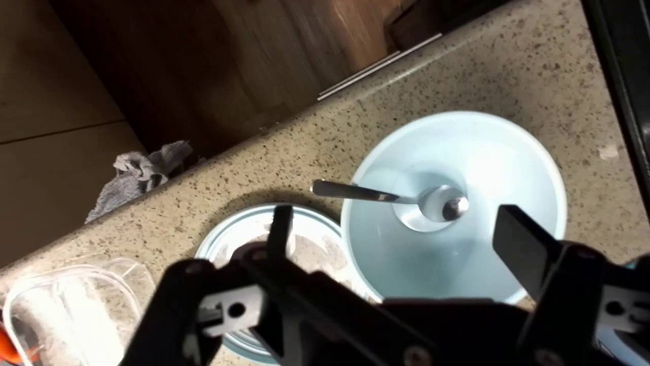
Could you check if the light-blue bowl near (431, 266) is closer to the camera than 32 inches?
Yes

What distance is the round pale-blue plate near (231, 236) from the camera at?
15.3 inches

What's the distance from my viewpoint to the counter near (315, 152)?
14.7 inches

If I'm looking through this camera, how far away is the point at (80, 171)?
32.8 inches

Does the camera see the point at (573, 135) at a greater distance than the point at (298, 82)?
No

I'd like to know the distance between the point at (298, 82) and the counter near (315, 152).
34.3 inches

